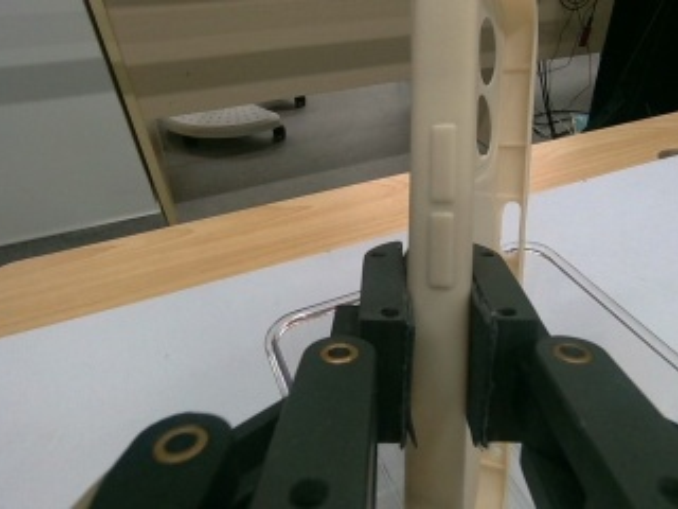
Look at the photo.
Between point x=454, y=367 and point x=628, y=221, which is nearer the lens?
Point x=454, y=367.

Which of point x=147, y=268 and point x=22, y=225 is the camera farther from?
Point x=22, y=225.

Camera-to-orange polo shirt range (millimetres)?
Orange polo shirt not found.

Depth check: is the phone case in front of point x=607, y=49 from the camera's point of view?
Yes.

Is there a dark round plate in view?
No.

